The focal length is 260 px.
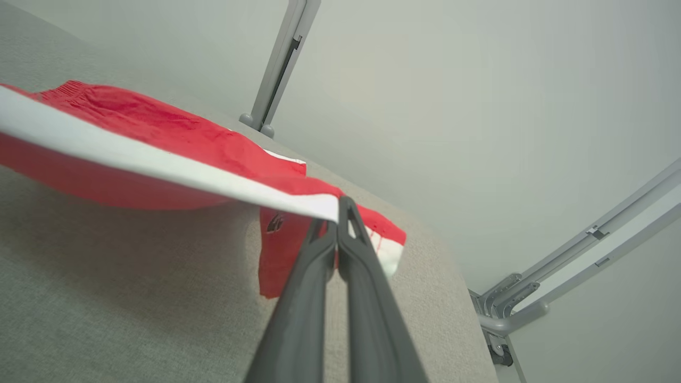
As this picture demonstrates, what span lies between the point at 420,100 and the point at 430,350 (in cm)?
58.2

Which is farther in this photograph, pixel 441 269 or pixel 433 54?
pixel 433 54

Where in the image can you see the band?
(159, 160)

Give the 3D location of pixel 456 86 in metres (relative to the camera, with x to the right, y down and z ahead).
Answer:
(0.301, -0.257, 0.651)

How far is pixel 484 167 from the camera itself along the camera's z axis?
2.444ft

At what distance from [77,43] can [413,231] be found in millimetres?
662

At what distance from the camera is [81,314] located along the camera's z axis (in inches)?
6.57

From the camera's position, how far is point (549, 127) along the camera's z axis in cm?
66.4

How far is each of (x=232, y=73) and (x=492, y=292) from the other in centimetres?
115.4

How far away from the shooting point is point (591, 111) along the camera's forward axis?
2.057ft

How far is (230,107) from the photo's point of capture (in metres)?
0.760

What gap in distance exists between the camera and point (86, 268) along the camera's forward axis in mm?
185

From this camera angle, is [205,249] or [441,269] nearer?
[205,249]

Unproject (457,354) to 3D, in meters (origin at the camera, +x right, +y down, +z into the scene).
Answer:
(0.146, 0.206, 0.308)

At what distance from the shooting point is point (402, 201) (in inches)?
33.12

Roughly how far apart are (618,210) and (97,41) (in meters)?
1.599

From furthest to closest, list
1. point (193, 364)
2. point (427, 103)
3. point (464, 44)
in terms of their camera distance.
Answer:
point (427, 103) → point (464, 44) → point (193, 364)

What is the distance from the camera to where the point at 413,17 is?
23.22 inches
